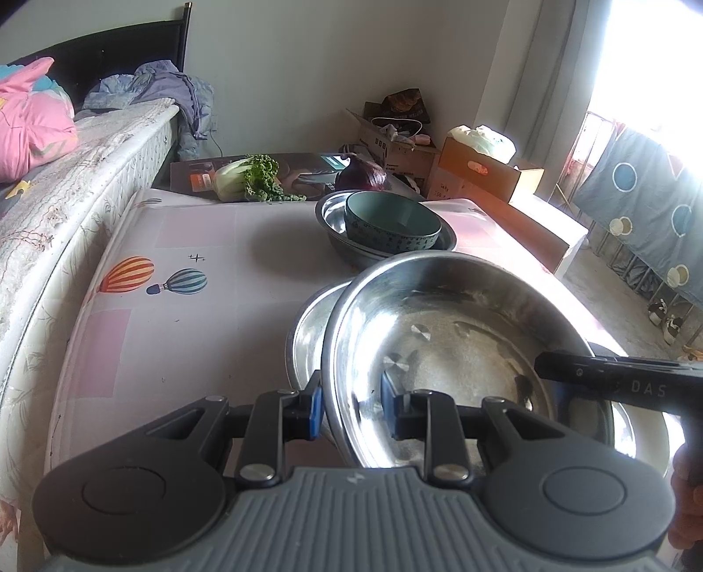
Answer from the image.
- Distance from the point at x=84, y=409 to the point at x=534, y=70?
A: 96.6 cm
B: 570.0 cm
C: 174.6 cm
D: 315.4 cm
- C
- depth of the point at x=199, y=167
A: 155.0 cm
B: 242.9 cm
C: 98.9 cm
D: 63.1 cm
- D
- Of the point at x=517, y=150 and the point at x=318, y=461, which lies nearer to the camera?
A: the point at x=318, y=461
B: the point at x=517, y=150
- A
- Say the depth of the point at x=84, y=409.
A: 17.0 cm
B: 29.3 cm
C: 9.9 cm
- A
- Estimate the camera's range to the point at x=534, y=70.
A: 104.0 cm
B: 206.5 cm
C: 146.5 cm
- A
- Check whether the point at x=319, y=84 lies at a greater depth than the point at x=471, y=265.
A: Yes
B: No
- A
